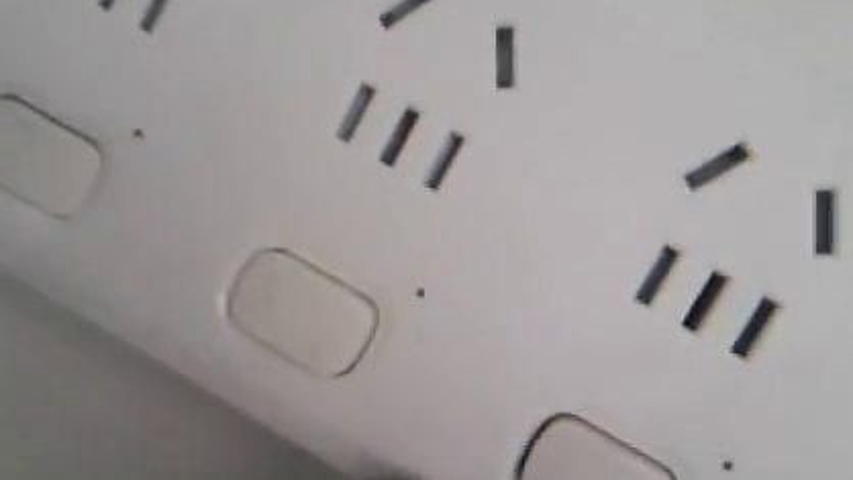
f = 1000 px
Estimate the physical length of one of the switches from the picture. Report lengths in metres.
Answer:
About 0.019 m
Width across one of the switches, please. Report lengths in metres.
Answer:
About 0.012 m
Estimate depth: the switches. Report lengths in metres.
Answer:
About 0.127 m
